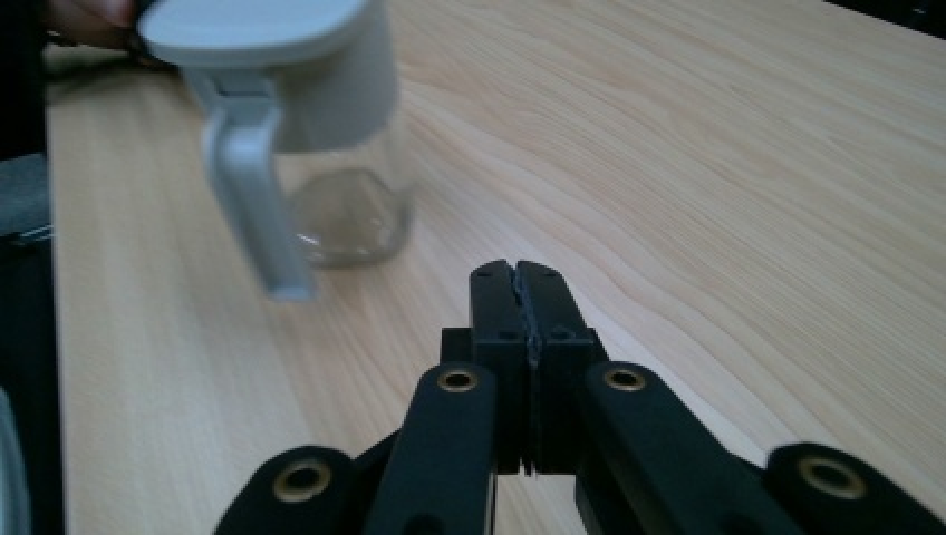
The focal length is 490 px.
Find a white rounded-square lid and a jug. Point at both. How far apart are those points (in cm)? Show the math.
White rounded-square lid: at (221, 34), depth ≈ 14.7 cm
Jug: at (284, 61), depth ≈ 14.9 cm
Gap in the image plane ≈ 2.0 cm
Depth gap = 14.9 − 14.7 = 0.2 cm
Straight-line distance = √(gap in the image plane² + depth gap²) = √(2.0² + 0.2²) = 2.0 cm
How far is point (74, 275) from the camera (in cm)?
24.5
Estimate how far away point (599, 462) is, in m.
0.07
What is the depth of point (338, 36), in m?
0.15
